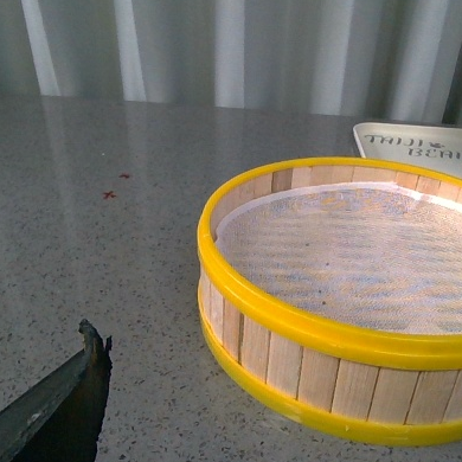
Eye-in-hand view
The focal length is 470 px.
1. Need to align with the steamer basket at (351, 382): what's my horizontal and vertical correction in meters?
0.033 metres to the right and 0.087 metres down to line up with the steamer basket.
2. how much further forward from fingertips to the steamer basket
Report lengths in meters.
0.081 metres from the fingertips.
